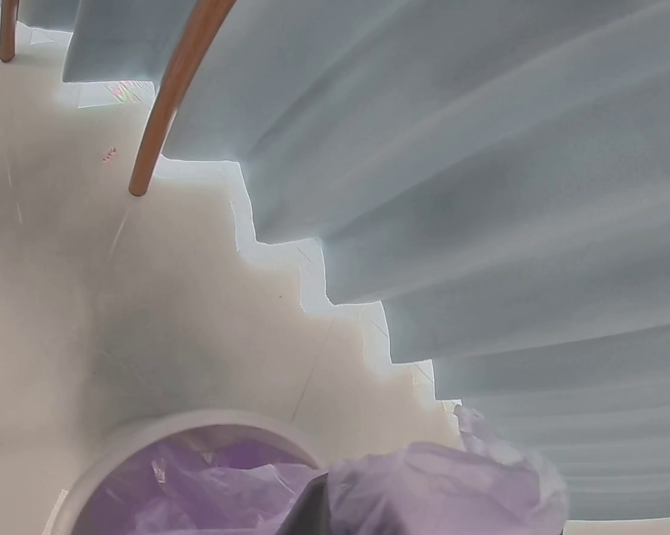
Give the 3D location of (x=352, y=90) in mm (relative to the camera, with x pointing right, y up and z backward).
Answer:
(19, 205, -341)

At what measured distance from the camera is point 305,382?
50.4 centimetres

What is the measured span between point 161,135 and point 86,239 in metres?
0.17

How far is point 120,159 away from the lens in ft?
1.35

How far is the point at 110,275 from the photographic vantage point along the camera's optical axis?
356 millimetres

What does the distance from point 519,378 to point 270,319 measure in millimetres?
521

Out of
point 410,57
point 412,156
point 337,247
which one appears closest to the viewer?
point 410,57

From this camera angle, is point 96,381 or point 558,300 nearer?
point 96,381

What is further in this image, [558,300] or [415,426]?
[415,426]

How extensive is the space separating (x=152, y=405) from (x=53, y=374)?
0.13m

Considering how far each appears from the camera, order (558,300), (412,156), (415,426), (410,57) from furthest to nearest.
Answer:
1. (415,426)
2. (558,300)
3. (412,156)
4. (410,57)

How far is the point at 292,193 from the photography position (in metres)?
0.42

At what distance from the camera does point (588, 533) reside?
3.655 ft

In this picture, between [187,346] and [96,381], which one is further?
[187,346]

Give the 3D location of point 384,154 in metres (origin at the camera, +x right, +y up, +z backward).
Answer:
(0.052, 0.121, -0.325)

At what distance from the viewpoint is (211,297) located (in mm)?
445

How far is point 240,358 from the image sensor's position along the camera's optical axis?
0.44m

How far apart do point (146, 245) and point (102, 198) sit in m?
0.10

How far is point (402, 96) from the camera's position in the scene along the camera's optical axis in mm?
299

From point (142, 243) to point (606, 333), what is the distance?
2.222ft

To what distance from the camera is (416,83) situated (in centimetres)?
28.7

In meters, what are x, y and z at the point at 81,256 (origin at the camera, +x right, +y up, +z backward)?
(-0.325, 0.025, -0.336)

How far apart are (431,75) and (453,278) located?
1.130 ft
